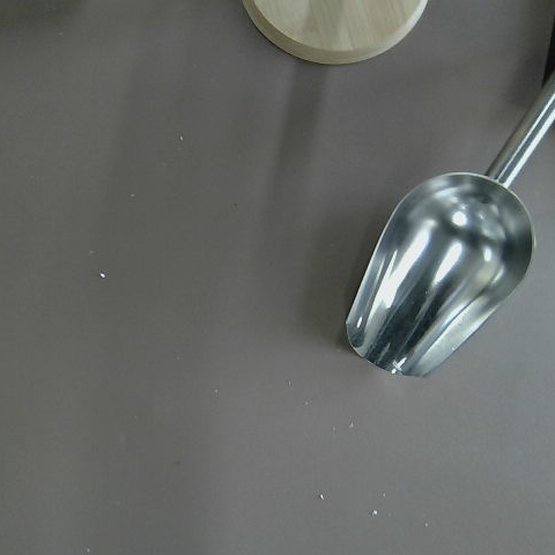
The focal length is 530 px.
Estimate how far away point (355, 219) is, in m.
0.403
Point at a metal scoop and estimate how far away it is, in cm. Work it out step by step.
Position in the image: (452, 253)
Edges: (434, 178), (529, 263)
Span in pixels = √((529 − 434)² + (263 − 178)²) = 127 px
Actual span ≈ 8.5 cm
Depth = focal length × actual span / span in pixels = 530 × 8.5 / 127 = 35.5 cm
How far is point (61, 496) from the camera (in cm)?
38.8
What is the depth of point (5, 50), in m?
0.413
